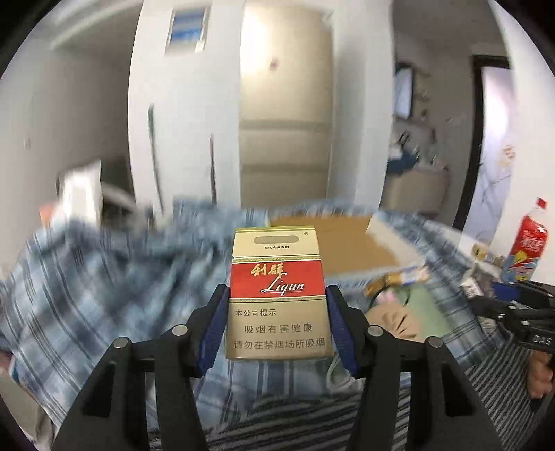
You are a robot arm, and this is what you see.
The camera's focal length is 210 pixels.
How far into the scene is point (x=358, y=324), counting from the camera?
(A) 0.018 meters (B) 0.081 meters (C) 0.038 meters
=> B
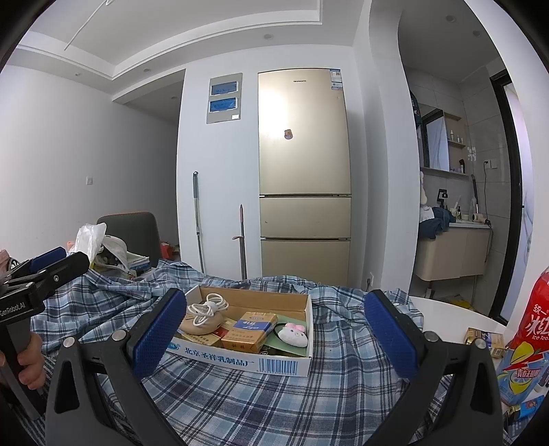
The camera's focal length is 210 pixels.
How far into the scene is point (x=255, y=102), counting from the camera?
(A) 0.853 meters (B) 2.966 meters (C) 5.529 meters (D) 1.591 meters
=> D
